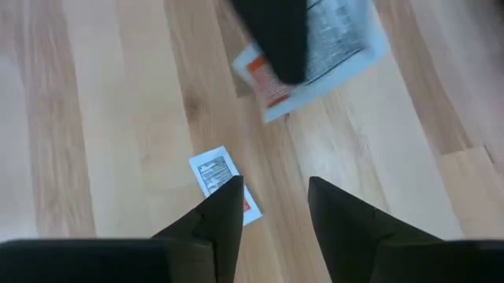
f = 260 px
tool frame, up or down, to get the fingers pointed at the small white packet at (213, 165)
down

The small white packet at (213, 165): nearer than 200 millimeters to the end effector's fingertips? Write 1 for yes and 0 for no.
1

